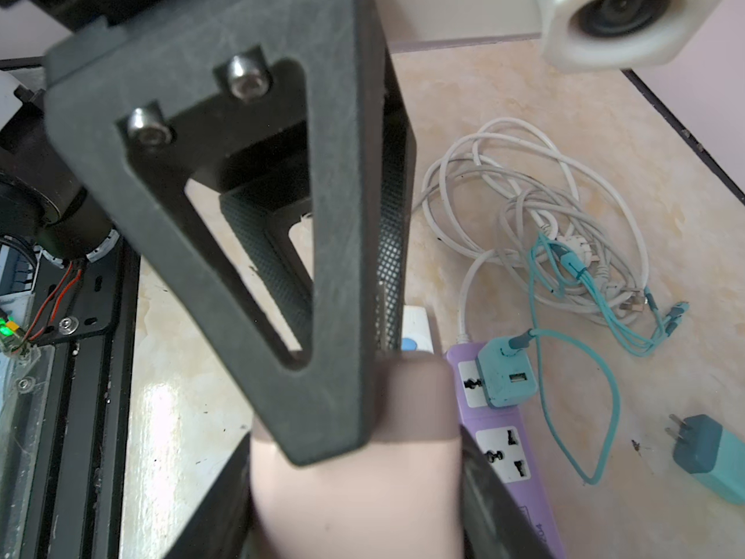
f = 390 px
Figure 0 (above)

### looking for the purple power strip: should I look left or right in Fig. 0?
right

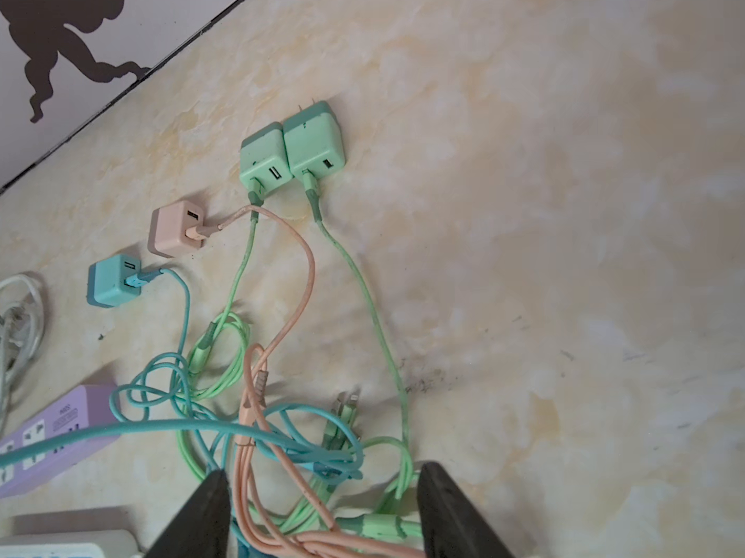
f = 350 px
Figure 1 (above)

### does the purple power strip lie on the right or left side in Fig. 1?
left

